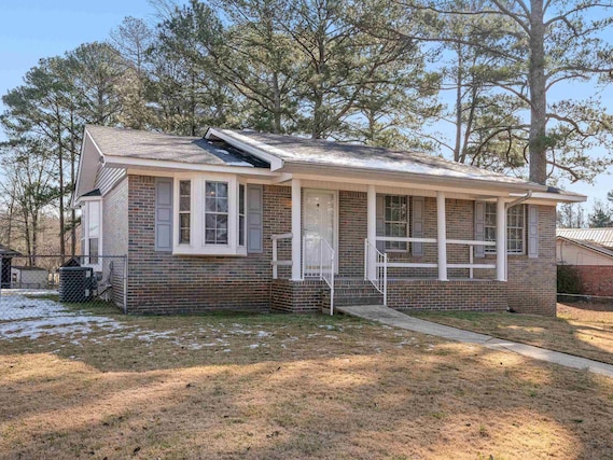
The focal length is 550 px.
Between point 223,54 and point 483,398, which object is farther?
point 223,54

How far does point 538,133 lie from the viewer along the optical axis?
70.6 ft

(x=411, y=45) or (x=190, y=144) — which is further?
(x=411, y=45)

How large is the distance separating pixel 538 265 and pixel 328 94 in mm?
12171

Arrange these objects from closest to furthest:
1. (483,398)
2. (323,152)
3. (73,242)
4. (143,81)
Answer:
(483,398) → (323,152) → (143,81) → (73,242)

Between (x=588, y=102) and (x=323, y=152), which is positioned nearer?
(x=323, y=152)

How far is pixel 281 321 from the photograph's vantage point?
9495 mm

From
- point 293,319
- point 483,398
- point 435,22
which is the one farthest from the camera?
point 435,22

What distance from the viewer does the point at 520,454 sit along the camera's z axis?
3936 millimetres

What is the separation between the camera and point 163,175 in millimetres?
10825

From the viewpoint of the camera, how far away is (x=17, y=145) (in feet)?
94.0

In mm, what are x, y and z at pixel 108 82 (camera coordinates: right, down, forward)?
(-10225, -7618, 28841)

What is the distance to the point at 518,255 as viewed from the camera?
49.0 feet

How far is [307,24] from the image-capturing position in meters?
22.3

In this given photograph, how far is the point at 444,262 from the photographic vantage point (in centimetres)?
1244

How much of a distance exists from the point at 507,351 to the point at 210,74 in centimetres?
1907

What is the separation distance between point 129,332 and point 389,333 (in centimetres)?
387

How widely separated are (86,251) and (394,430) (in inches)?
501

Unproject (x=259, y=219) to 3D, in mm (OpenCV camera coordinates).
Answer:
(-1004, -229, 11797)

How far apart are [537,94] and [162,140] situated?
603 inches

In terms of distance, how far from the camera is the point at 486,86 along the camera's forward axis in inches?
900

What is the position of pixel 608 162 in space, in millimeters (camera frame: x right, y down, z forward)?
(12850, -2892, 23366)

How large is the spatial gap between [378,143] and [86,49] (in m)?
15.8
